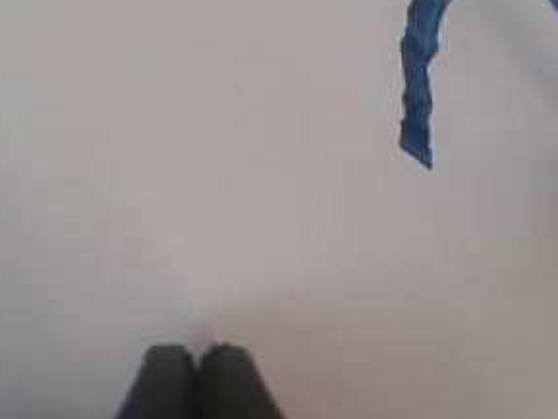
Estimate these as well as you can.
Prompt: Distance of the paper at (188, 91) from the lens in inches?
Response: Approx. 6.0 inches.

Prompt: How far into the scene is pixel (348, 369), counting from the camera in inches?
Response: Approx. 5.9 inches.

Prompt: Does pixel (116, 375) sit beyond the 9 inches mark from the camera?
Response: No.

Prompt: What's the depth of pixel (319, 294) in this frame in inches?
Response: Approx. 6.0 inches.

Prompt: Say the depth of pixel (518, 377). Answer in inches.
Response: Approx. 6.8 inches.

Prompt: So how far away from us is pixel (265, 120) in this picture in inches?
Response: Approx. 6.2 inches.

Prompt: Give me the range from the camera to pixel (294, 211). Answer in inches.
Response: Approx. 6.1 inches.

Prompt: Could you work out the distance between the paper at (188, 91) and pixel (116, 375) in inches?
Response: Approx. 1.9 inches.

